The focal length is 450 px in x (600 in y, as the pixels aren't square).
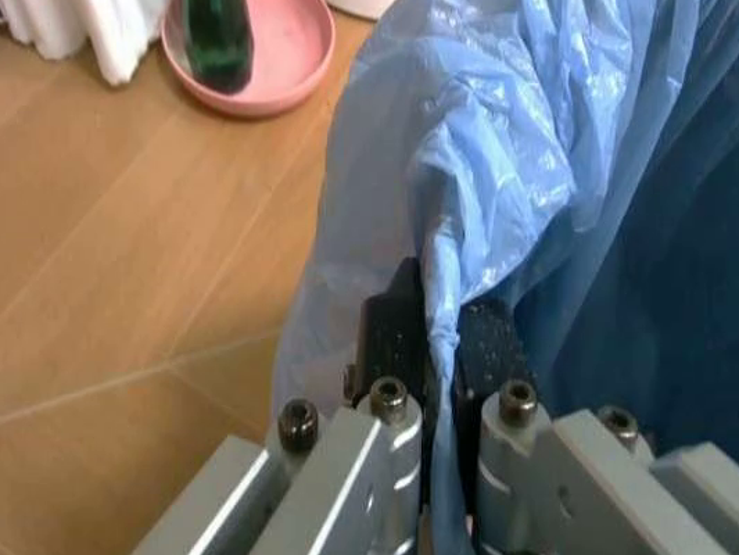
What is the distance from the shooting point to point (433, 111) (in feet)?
0.368

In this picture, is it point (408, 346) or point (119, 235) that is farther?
point (119, 235)

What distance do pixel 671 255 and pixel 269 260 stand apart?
0.364 meters

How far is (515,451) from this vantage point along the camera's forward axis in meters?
0.080

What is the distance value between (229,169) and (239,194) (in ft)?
0.097

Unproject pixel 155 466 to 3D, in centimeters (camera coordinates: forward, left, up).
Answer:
(38.1, 17.7, -11.8)

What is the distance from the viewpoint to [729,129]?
17.2 cm

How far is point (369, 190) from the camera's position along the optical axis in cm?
13.6

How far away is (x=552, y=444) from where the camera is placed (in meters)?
0.073

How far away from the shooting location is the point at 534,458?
78 mm

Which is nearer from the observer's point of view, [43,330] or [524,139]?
[524,139]

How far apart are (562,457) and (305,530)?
0.041m

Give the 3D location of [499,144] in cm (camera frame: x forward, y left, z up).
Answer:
(11.1, -3.3, 2.5)

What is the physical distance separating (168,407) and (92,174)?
0.727ft

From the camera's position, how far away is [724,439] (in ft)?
0.745

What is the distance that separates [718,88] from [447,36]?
123 mm

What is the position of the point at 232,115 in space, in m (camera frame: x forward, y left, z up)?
(0.550, 0.164, 0.145)

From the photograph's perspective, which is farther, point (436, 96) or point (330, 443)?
point (436, 96)

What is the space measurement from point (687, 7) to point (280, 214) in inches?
16.09

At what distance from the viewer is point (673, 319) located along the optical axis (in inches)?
8.77

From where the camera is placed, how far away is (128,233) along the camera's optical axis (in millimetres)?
467

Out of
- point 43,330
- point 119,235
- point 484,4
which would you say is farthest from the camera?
point 119,235

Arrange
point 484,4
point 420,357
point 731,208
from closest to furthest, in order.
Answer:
1. point 420,357
2. point 484,4
3. point 731,208
